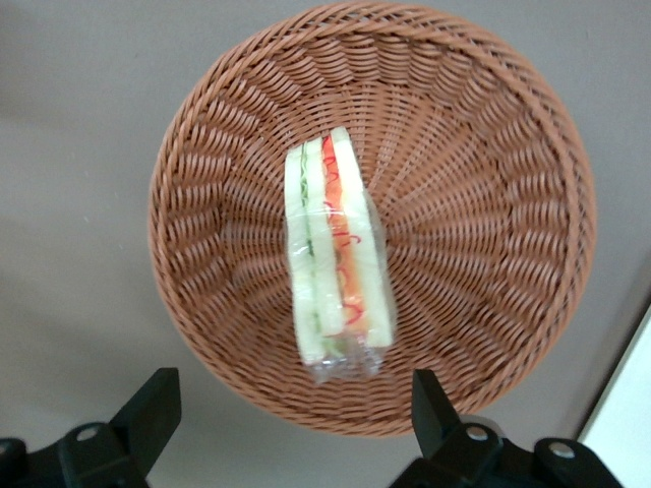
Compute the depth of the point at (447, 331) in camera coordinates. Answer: 31.5 cm
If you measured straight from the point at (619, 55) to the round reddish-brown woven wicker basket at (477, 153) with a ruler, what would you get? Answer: 11.3 cm
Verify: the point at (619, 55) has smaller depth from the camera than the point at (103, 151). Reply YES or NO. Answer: YES
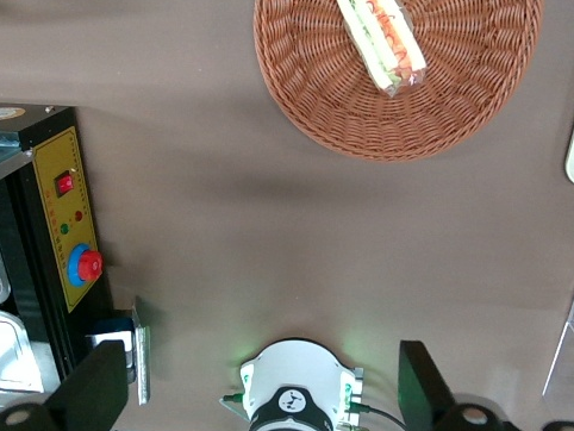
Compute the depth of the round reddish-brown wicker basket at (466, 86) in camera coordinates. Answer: 52.1 cm
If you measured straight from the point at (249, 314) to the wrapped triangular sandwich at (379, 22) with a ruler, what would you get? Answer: 48.1 cm
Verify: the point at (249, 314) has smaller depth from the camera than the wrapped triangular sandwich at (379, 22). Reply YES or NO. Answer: NO
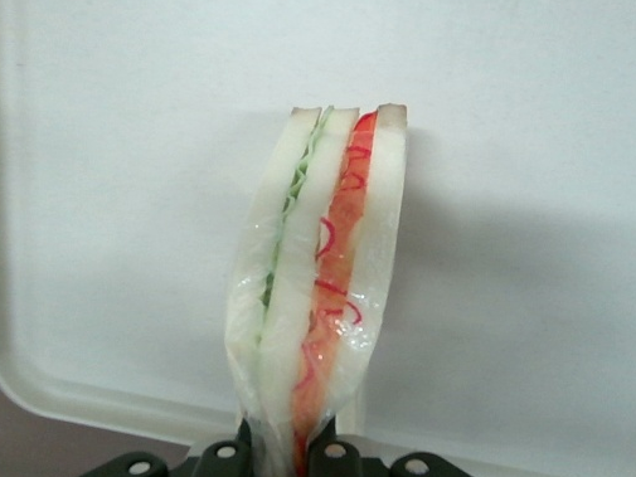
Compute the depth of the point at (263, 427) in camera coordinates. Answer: 12.4 cm
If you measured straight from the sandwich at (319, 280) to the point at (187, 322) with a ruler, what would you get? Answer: 15.1 cm
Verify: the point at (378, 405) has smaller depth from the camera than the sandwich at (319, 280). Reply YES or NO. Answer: NO
